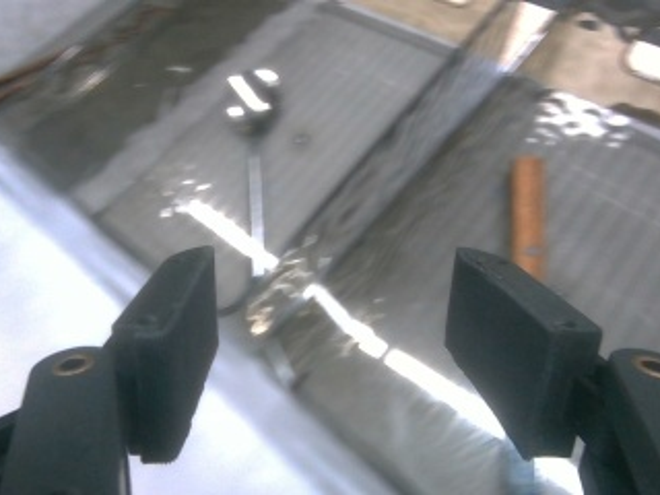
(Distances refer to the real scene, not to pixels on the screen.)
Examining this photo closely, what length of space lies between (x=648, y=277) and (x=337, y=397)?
0.564ft

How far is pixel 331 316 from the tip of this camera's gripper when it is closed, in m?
0.13

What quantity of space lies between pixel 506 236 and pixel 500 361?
189 millimetres

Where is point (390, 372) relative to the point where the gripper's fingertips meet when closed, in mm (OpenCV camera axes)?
(31, 55, 113)

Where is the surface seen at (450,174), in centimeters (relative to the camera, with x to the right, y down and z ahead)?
(7.2, -4.4, 27.6)

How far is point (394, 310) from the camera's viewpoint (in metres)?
0.24

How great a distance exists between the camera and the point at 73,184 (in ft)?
0.96

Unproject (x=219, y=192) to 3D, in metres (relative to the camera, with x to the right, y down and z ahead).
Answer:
(-0.071, -0.035, 0.281)

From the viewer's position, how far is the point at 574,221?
0.26 meters

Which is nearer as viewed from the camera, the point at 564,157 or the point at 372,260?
the point at 372,260

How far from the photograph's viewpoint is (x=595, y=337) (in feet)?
0.23

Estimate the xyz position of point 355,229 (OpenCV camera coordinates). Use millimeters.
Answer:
(11, -8, 202)

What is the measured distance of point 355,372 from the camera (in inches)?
8.92

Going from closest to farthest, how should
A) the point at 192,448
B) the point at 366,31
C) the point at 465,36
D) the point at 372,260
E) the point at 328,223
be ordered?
the point at 328,223, the point at 192,448, the point at 372,260, the point at 465,36, the point at 366,31

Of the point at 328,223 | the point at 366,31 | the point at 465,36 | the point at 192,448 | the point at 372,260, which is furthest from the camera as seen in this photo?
the point at 366,31

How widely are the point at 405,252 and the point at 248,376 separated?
108mm

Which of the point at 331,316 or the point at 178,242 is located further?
the point at 178,242

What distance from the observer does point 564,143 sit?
287 millimetres

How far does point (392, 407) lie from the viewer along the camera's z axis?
0.22 meters

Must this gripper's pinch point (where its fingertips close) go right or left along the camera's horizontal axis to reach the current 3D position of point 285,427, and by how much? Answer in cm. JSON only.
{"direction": "left", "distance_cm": 2.1}

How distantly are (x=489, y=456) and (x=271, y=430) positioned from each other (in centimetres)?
10.1

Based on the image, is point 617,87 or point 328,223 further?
point 617,87

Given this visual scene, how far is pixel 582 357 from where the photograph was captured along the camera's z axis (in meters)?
0.07

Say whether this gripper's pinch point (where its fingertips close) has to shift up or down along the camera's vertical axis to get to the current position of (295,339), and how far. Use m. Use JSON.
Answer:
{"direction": "down", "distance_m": 0.042}

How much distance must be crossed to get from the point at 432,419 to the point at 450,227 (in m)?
0.10

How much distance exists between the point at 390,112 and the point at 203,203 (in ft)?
0.46

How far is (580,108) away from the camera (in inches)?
11.72
